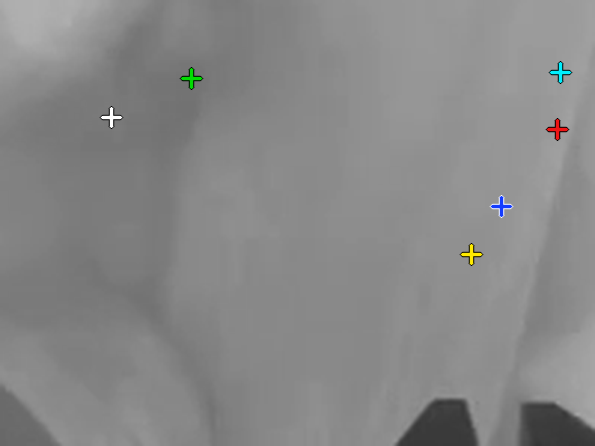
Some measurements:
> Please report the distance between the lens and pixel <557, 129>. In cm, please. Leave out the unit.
23
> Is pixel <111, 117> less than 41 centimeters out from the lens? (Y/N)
Y
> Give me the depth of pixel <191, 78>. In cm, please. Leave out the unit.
23
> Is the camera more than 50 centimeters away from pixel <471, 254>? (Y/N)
N
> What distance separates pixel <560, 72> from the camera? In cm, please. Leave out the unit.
23
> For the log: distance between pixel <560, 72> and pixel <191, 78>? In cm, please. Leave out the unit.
9
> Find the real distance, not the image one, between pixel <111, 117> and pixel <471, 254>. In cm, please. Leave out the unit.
9
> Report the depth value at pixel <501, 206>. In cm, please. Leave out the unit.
23
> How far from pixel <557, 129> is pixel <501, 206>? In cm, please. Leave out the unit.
2
